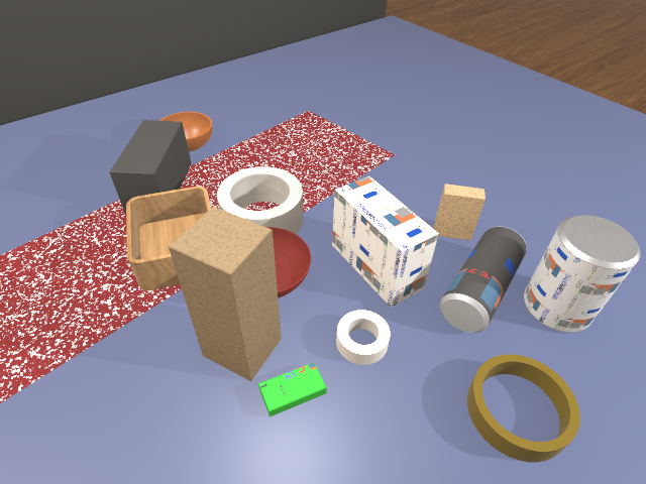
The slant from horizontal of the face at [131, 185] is 90°.
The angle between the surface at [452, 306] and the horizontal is 90°.
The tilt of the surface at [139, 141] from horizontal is 0°.
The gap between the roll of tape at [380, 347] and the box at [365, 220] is 3.0 centimetres.
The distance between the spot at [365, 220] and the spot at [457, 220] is 15.2 centimetres.
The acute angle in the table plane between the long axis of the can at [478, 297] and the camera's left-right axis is 55°.
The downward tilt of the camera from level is 45°.
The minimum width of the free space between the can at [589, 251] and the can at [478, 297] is 1.7 centimetres.
